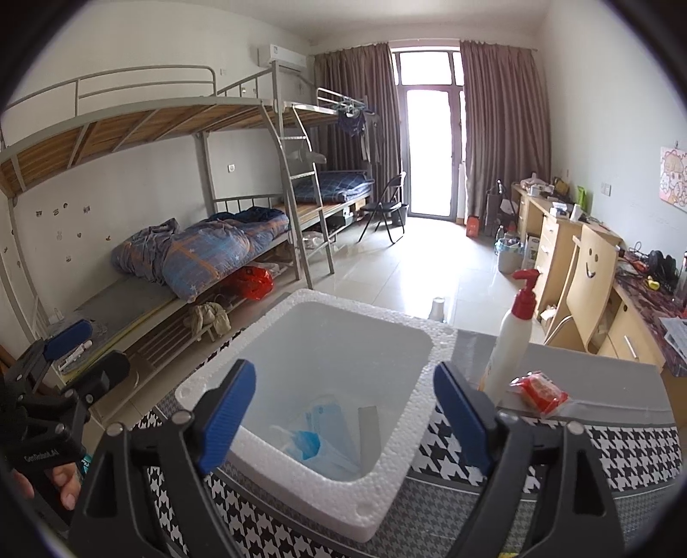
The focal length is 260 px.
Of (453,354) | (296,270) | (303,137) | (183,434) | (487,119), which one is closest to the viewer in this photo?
(183,434)

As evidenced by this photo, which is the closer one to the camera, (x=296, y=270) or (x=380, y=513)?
(x=380, y=513)

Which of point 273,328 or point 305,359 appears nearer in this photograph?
point 273,328

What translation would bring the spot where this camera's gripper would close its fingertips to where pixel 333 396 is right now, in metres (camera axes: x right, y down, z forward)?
(-0.014, 0.096, 0.187)

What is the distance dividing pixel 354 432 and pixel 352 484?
0.548 feet

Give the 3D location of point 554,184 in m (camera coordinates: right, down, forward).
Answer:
(2.197, -1.127, 1.906)

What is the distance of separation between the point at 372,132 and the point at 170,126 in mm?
2576

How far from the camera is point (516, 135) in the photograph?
2.397 meters

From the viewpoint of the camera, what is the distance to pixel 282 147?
1.547m

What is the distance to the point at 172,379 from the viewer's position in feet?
4.171

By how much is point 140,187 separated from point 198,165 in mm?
654

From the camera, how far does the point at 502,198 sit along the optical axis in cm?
249.1

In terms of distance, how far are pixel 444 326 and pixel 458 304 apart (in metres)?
1.772

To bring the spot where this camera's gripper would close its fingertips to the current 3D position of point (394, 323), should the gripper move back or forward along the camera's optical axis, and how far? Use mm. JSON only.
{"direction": "forward", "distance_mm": 99}

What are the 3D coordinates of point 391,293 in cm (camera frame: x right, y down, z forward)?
(36.5, 1.0, 199.8)

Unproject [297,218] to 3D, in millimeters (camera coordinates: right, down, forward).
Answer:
(-326, -514, 1770)

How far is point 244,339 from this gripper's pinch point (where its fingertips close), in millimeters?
127

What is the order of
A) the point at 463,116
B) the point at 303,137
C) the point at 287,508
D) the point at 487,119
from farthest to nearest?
1. the point at 463,116
2. the point at 487,119
3. the point at 303,137
4. the point at 287,508

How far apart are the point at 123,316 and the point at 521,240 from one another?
10.500 feet

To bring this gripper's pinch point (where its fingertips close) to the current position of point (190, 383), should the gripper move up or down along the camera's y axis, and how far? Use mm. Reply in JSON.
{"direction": "down", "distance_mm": 36}

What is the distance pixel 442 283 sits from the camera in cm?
207.3

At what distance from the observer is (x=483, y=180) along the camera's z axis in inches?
112.39

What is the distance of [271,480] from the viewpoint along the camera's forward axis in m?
0.113

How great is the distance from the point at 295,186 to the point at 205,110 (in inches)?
77.50

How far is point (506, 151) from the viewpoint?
2.556 metres

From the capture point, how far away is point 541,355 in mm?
359

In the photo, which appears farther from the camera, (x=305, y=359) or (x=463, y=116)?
(x=463, y=116)
